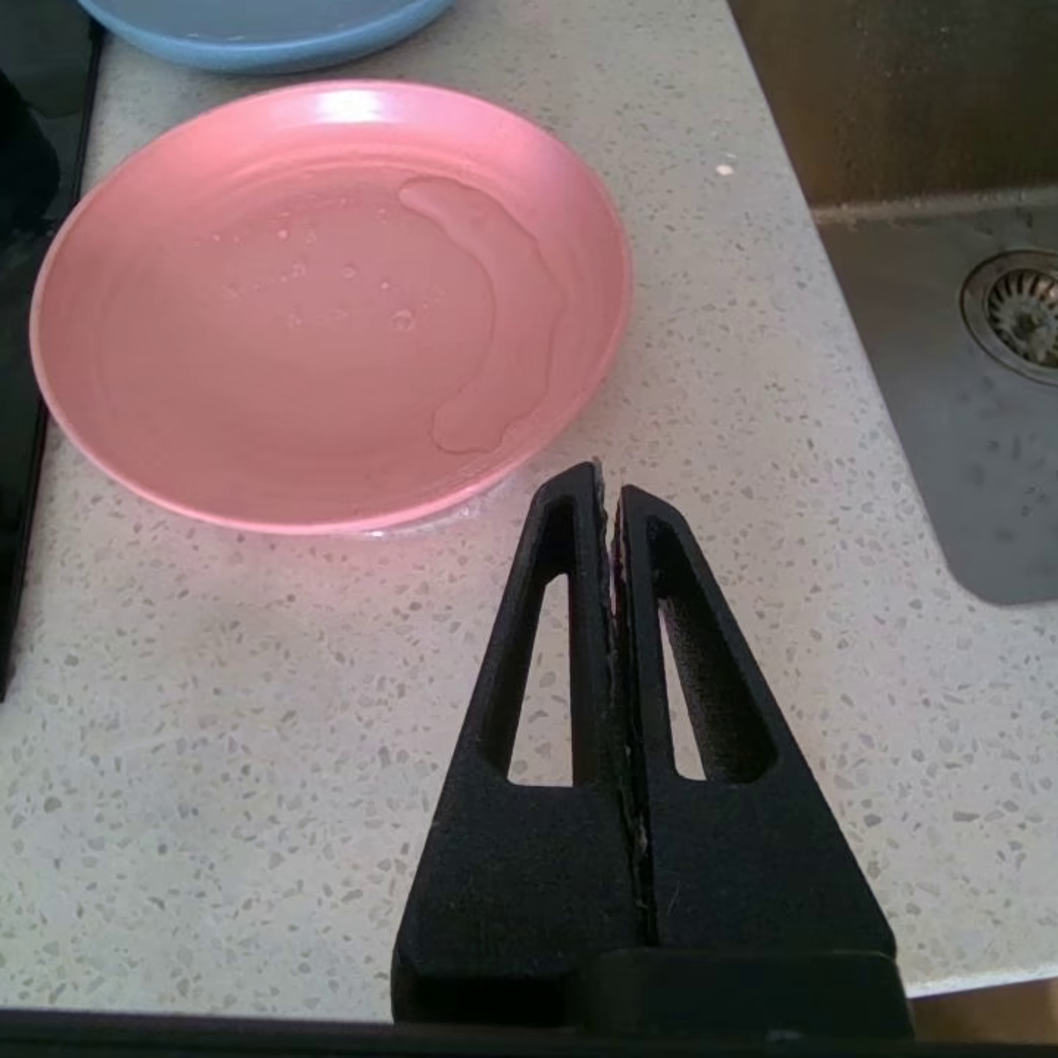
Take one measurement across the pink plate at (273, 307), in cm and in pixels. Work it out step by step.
True span ≈ 20.1 cm
Endpoints: (33, 307), (628, 307)
Span in pixels = 628 - 33 = 595 px
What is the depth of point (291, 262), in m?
0.372
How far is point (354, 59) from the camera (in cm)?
43.1
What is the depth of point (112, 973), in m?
0.248
